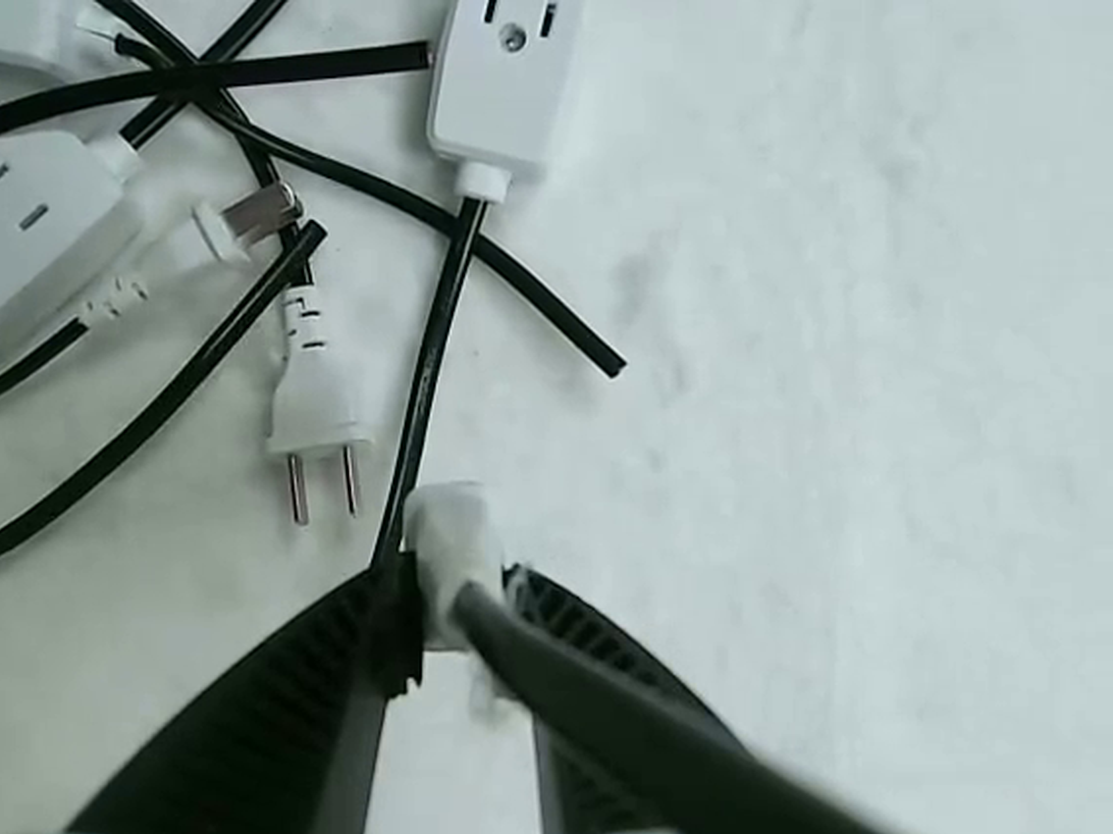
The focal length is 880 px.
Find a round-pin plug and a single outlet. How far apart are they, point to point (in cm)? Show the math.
Round-pin plug: pixel (318, 403), depth ~ 19.9 cm
Single outlet: pixel (505, 59), depth ~ 18.2 cm
Gap across the image ~ 8.1 cm
Depth gap = 19.9 - 18.2 = 1.7 cm
Total distance = sqrt(gap across the image**2 + depth gap**2) = sqrt(8.1**2 + 1.7**2) = 8.3 cm
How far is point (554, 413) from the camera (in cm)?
20.1
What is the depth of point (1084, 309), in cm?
20.0
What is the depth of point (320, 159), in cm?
19.9
